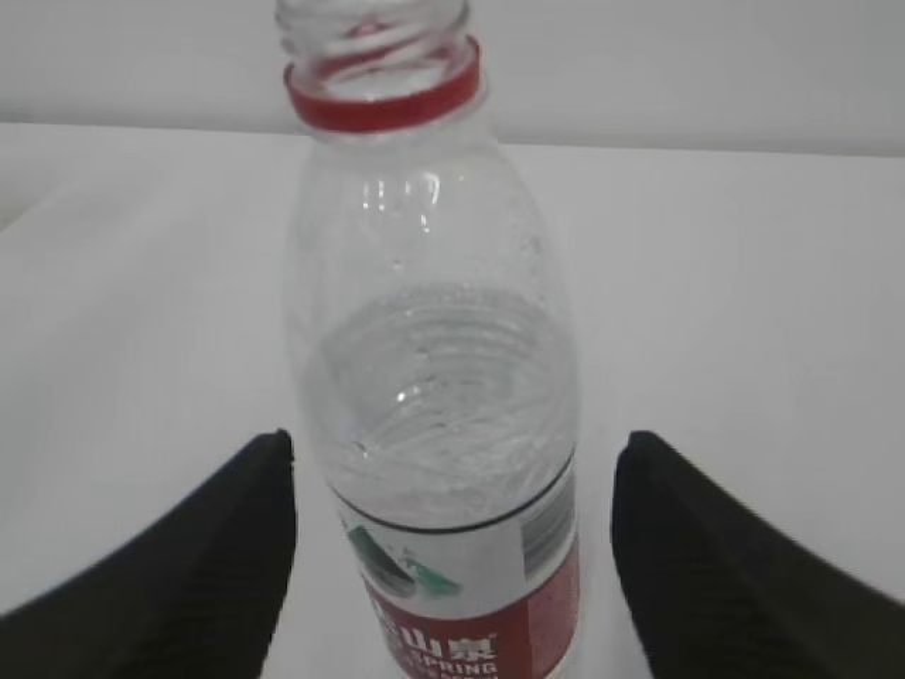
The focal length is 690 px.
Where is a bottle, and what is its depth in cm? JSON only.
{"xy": [406, 439], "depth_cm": 13.2}
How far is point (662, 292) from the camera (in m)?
0.381
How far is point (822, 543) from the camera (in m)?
0.261
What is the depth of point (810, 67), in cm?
45.6
